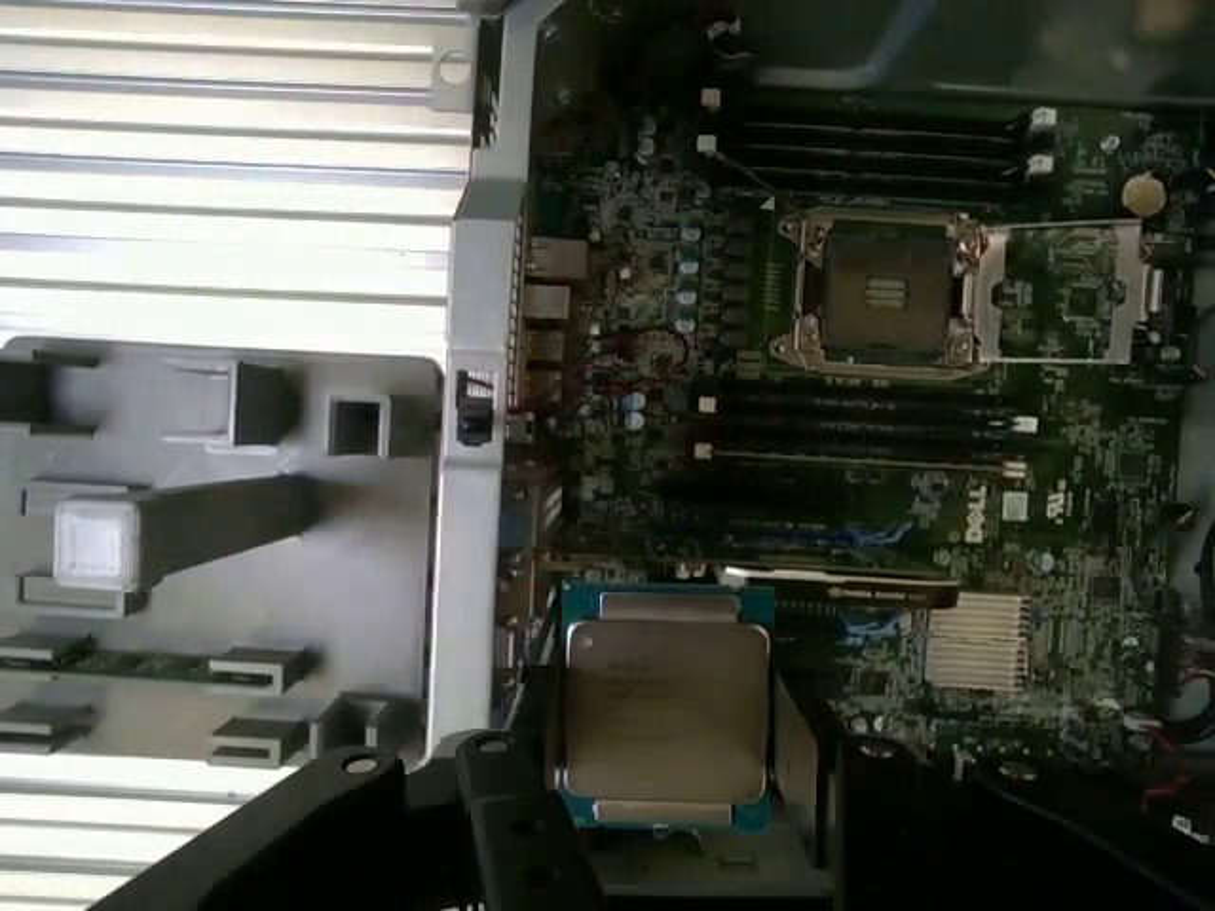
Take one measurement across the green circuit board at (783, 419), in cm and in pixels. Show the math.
Physical size ≈ 30.3 cm
Opposite edges: (535, 408), (1178, 438)
Size in the image = √((1178 - 535)² + (438 - 408)²) = 644 px
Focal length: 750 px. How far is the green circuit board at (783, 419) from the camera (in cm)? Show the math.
Distance from the camera = focal length × physical size / size in the image = 750 × 30.3 / 644 = 35.3 cm
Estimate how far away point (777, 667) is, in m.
0.159
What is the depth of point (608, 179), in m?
0.346
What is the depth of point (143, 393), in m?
0.368
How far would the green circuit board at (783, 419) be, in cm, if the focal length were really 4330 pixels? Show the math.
Distance from the camera = focal length × physical size / size in the image = 4330 × 30.3 / 644 = 203.7 cm
